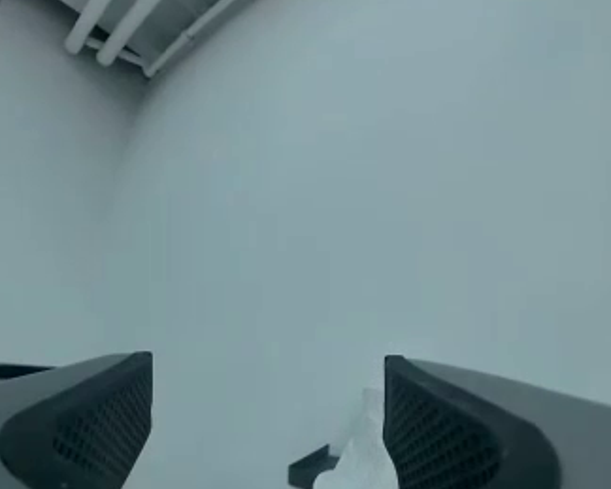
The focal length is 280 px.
(1) Depth to pixel (321, 102), please. Reply in plain English.
Solution: It's 54.5 centimeters away.
(2) I need to know: is pixel (200, 235) over 30 centimeters from the camera? (Y/N)
Solution: Y.
(3) Distance from pixel (200, 257) to the holder at (310, 467)? Reply in plain English.
Solution: Looks like 46.3 centimeters.
